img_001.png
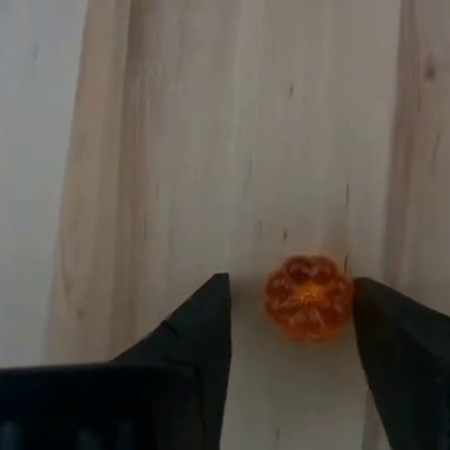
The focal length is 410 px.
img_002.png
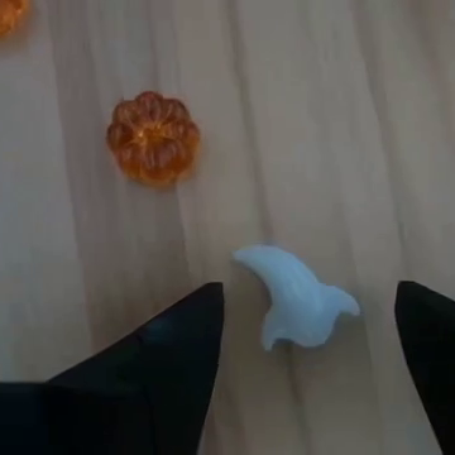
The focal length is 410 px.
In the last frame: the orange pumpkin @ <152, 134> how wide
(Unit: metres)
0.022

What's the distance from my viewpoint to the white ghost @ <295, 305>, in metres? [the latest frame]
0.112

